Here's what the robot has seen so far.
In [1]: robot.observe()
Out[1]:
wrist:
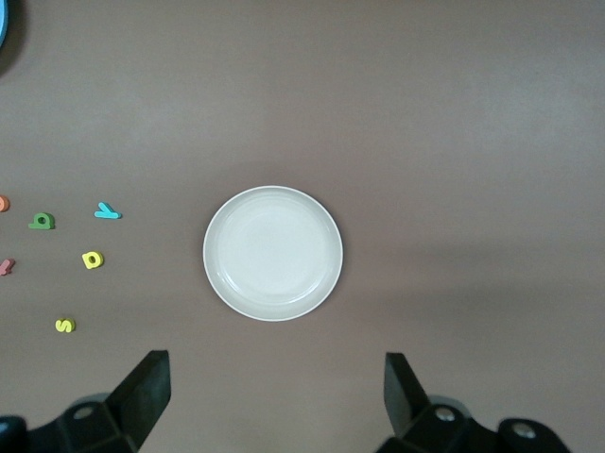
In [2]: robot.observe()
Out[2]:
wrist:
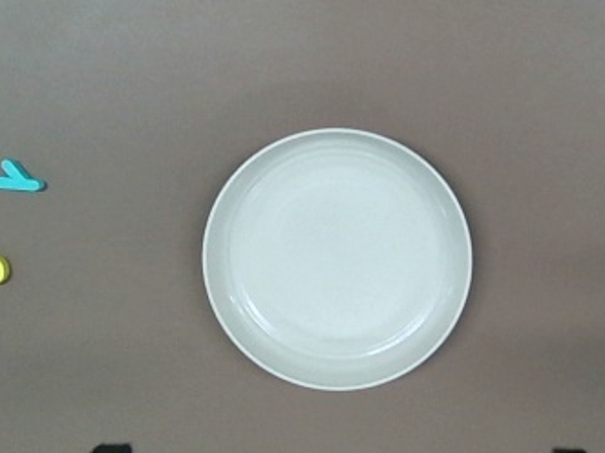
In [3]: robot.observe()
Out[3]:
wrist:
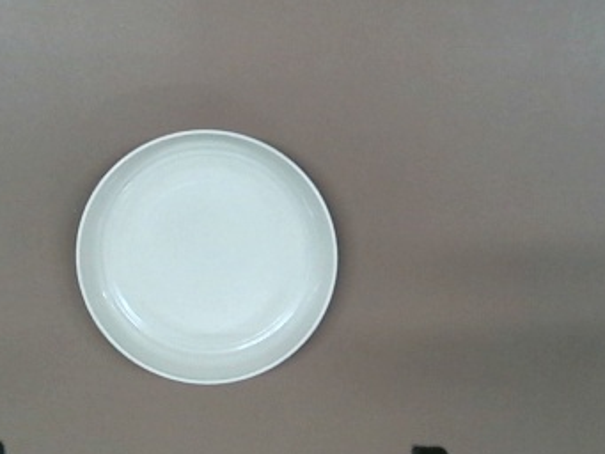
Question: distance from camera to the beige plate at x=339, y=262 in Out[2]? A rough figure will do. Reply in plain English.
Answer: 54 cm.

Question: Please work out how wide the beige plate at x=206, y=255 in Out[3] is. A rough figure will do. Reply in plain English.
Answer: That'd be about 20 cm.

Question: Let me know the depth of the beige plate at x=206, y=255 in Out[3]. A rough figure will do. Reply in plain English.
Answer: I'd estimate 54 cm.

